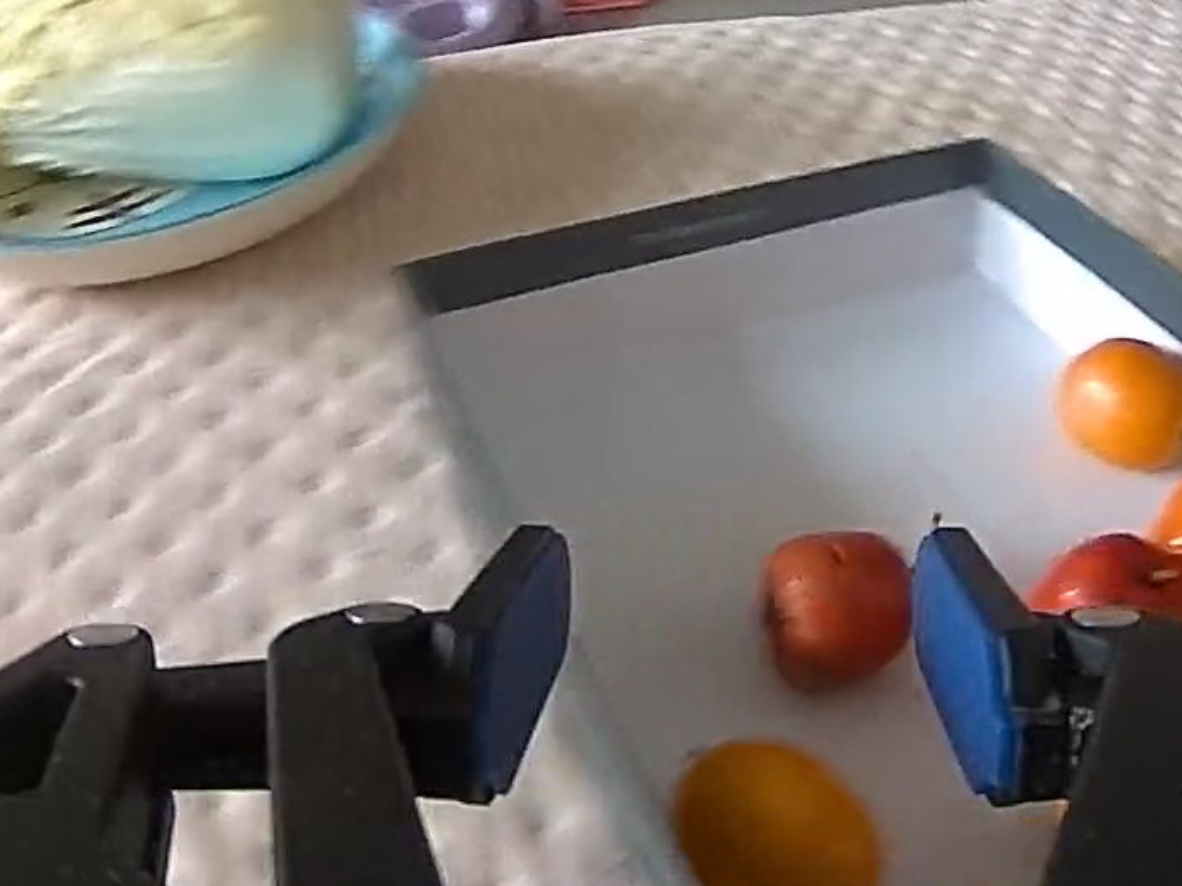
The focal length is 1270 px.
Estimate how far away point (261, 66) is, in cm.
37.6
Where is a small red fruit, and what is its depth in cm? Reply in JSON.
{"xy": [836, 587], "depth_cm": 23.4}
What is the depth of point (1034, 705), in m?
0.107
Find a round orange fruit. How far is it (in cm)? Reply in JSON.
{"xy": [1128, 396], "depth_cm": 28.7}
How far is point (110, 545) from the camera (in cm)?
26.9
